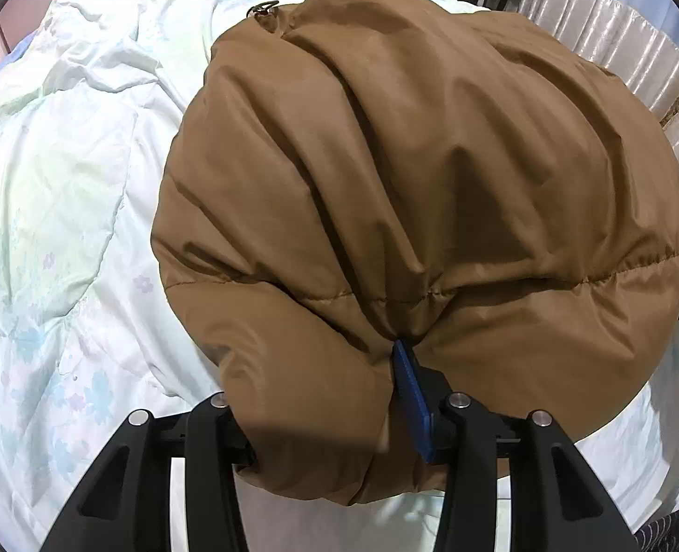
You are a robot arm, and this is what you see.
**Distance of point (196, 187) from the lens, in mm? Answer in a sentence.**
Point (196, 187) lies at roughly 85 millimetres from the camera.

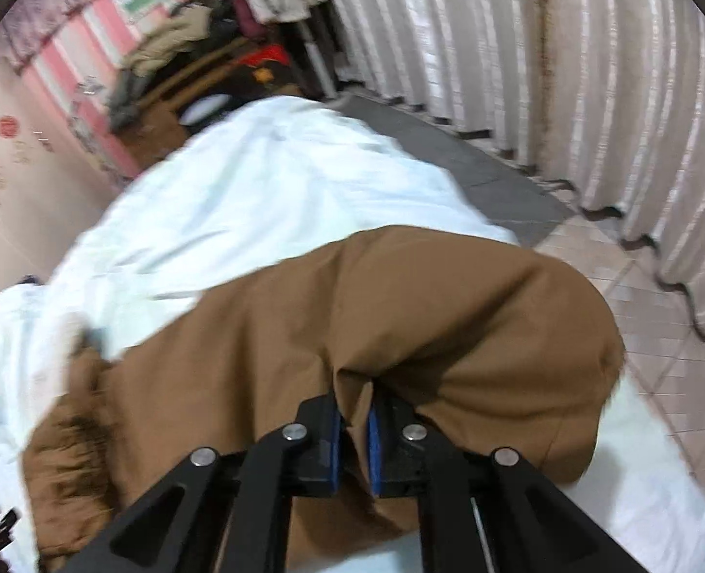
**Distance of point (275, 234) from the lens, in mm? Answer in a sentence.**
Point (275, 234) lies at roughly 289 millimetres from the camera.

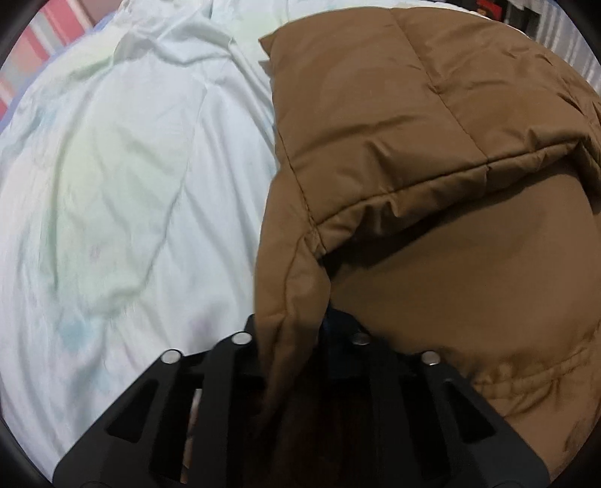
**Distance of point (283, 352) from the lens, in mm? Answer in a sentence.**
Point (283, 352) lies at roughly 77 millimetres from the camera.

